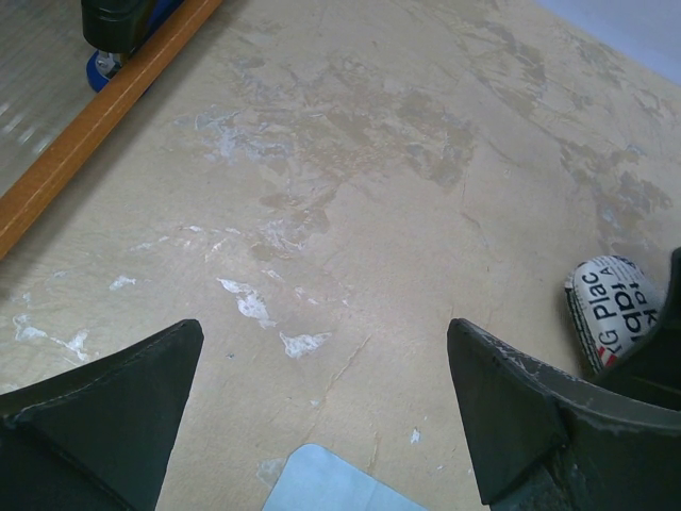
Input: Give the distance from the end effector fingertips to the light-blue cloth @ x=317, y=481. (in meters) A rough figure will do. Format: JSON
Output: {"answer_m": 0.12}
